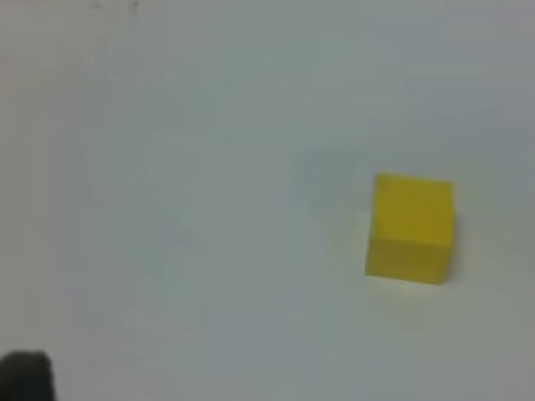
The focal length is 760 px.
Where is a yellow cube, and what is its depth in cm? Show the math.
Position in the image: (411, 237)
Edge pixels: (406, 279), (417, 178)
Span in the image = √((417 − 406)² + (279 − 178)²) = 102 px
Real span ≈ 5.3 cm
Depth = focal length × real span / span in the image = 760 × 5.3 / 102 = 39.5 cm
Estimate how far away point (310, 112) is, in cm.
47.5
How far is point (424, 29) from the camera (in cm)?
52.4
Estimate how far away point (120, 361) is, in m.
0.370
